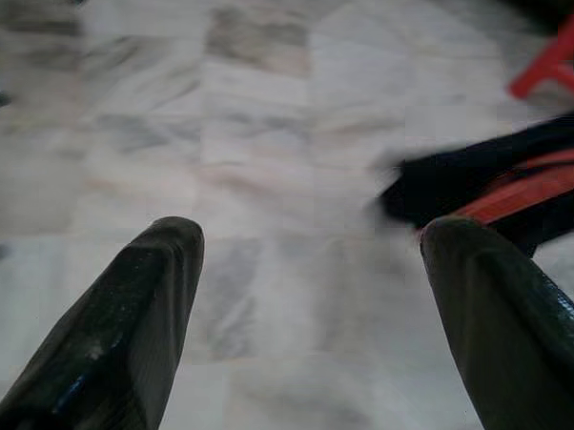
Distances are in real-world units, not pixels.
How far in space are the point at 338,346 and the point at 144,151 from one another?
625mm

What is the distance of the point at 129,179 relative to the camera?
878 mm

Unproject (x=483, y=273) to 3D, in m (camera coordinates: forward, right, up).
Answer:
(0.070, 0.036, -0.011)

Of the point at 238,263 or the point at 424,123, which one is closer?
the point at 238,263

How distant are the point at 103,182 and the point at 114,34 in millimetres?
514

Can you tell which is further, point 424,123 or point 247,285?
point 424,123

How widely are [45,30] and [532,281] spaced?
1363 millimetres

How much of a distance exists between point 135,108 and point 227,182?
323 mm

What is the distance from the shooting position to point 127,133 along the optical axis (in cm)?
93.4

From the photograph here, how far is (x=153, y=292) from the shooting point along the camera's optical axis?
0.063 m

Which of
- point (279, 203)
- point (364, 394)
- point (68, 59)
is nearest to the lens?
point (364, 394)

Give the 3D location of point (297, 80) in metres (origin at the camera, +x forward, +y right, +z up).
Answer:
(1.080, 0.030, 0.378)

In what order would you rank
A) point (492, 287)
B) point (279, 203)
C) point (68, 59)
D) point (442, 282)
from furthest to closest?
point (68, 59), point (279, 203), point (442, 282), point (492, 287)

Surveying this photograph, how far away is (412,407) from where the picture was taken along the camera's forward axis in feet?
2.443

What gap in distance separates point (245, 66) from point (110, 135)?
419 mm

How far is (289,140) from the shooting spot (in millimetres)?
971

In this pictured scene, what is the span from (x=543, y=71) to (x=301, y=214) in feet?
2.617

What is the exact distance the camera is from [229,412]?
2.295 ft

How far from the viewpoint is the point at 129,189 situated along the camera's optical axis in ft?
2.847

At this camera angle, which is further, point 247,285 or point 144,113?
point 144,113

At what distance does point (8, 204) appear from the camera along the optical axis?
2.749 ft

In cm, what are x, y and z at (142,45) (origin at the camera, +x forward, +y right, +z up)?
(109.4, -41.2, 48.5)

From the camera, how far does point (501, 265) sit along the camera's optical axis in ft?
0.226
